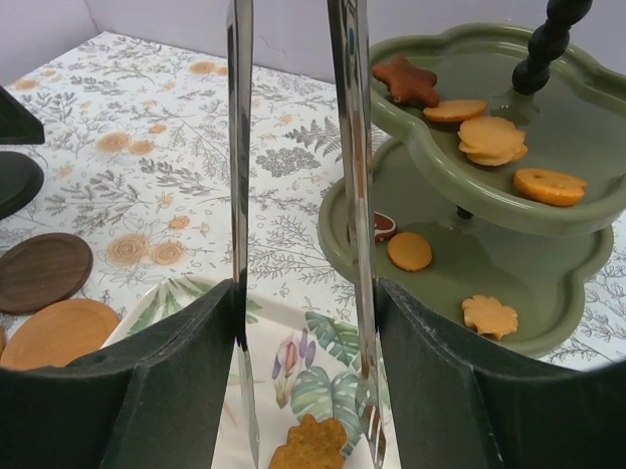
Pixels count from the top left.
Q1. Compute the norm of the vector from the spot at (15, 247) to the spot at (298, 318). [inches] Reply in plain English.
A1. As the crow flies, the spot at (15, 247) to the spot at (298, 318) is 11.2 in.

Q2. In three-dimensional space, how far apart are the spot at (139, 196) and the spot at (204, 235)? [inches] Reply in plain English.
A2. The segment joining the spot at (139, 196) and the spot at (204, 235) has a length of 3.9 in.

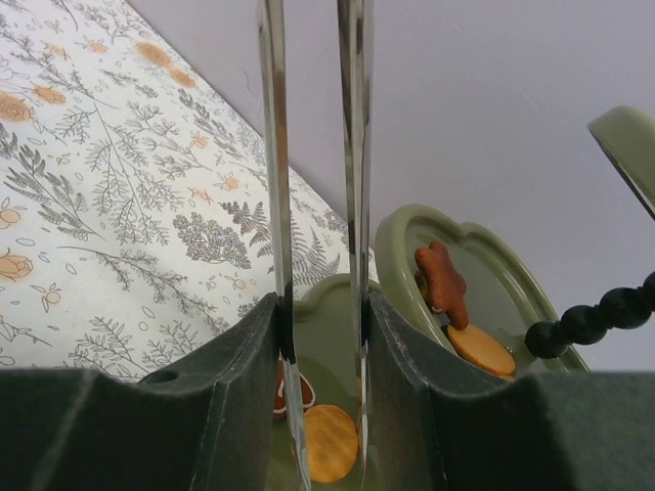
Q3. Compute the norm of the vector from the spot at (103, 106) to the spot at (26, 283). [inches] Reply in plain English.
A3. As the crow flies, the spot at (103, 106) to the spot at (26, 283) is 7.8 in.

Q4. In three-dimensional space, how far apart are the spot at (95, 122) and the spot at (304, 362)? [inches] Reply in plain English.
A4. The segment joining the spot at (95, 122) and the spot at (304, 362) has a length of 10.8 in.

